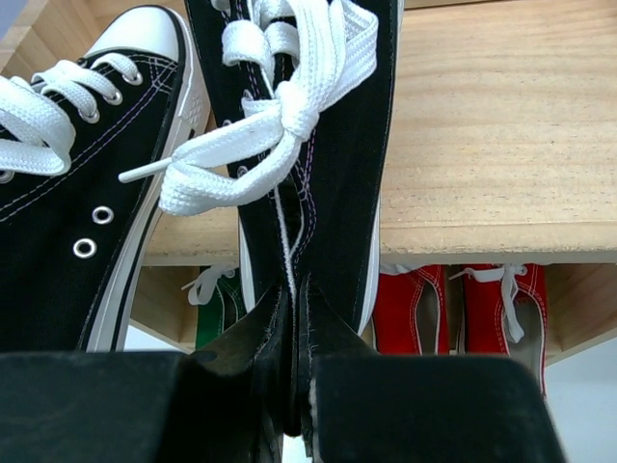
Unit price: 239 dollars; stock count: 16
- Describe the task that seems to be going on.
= The gripper seems to be picking up a shoe from a wooden rack or placing it there.
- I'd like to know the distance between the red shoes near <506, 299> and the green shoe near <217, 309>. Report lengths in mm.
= 249
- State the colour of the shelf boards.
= The shelf boards are a light tan wood colour.
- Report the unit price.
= 239 dollars
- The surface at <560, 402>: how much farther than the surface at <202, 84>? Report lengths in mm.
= 289
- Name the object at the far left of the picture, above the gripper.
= It is a black canvas sneaker with white laces.
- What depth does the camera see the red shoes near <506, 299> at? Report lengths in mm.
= 302
